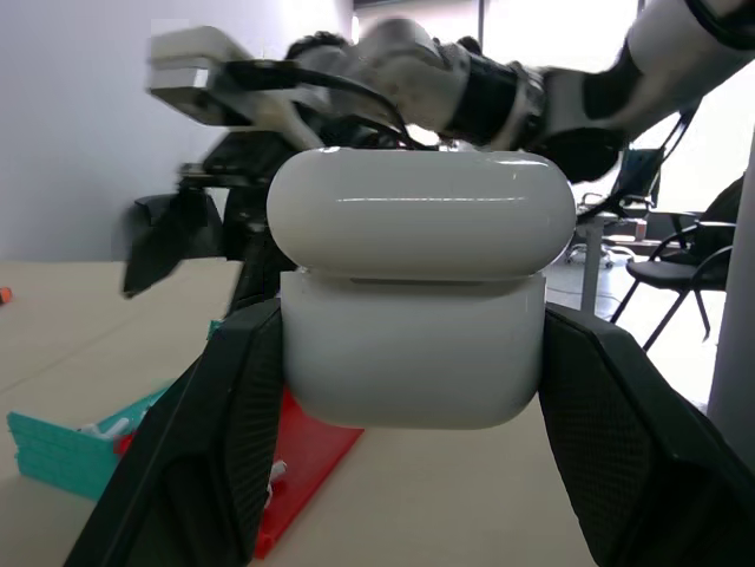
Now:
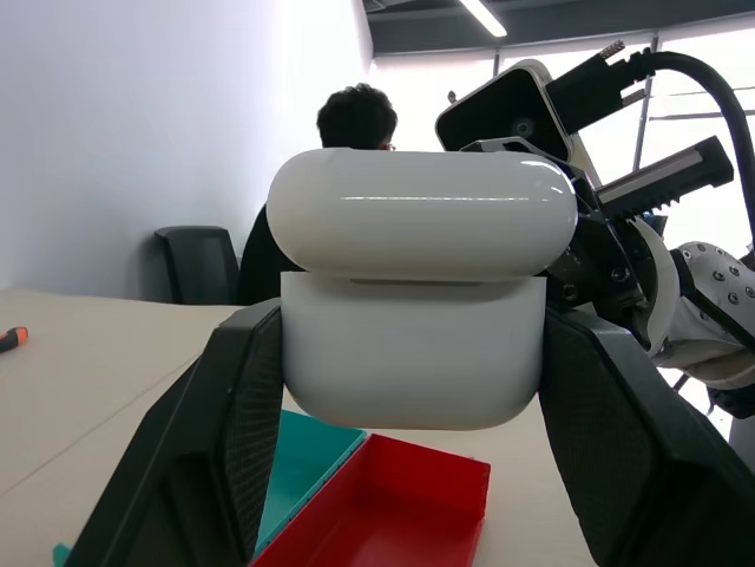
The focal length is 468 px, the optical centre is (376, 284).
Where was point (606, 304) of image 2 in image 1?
hidden
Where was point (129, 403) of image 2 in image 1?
[104, 342]
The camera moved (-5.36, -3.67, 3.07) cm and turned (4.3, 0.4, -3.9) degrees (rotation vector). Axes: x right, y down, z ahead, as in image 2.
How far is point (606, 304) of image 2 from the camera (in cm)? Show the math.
Same point in image 1: hidden, so can't triangulate
Estimated depth: about 14.8 cm
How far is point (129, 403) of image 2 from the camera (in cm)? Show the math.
Same point in image 1: (104, 342)
Lens distortion: small
With the camera's turn undone = (104, 342) rotated by (-4.3, -0.4, 3.9) degrees = (92, 359)
Shift in y = 359 - 403 = -44 px
Pixels from centre = 359 - 284 = 75 px
Depth = (focal length * move down - pixels from centre * move ahead) / shift = (468 * (-3.67) - 75 * 3.07) / (-44) = (-1717.56 - 230.25) / (-44) = -1947.81 / (-44) = 44.3 cm
